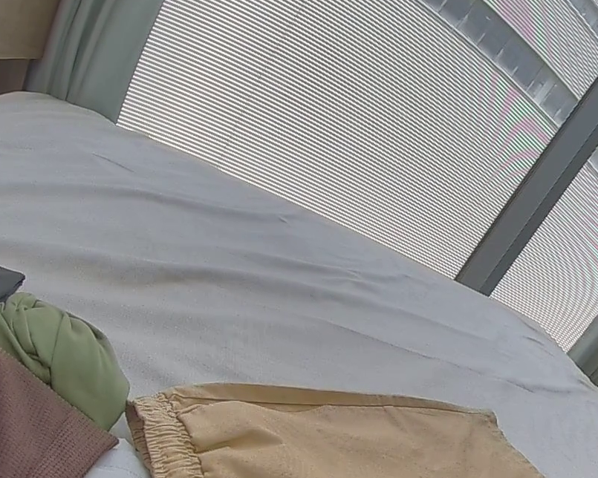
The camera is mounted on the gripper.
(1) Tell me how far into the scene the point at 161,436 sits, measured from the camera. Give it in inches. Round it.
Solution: 9
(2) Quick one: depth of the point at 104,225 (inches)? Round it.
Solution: 21
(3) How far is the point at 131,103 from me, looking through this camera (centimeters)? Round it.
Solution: 114
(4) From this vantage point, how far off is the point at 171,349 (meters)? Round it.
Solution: 0.36
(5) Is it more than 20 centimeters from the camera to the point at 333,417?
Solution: Yes
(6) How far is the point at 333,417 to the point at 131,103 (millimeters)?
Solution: 1090
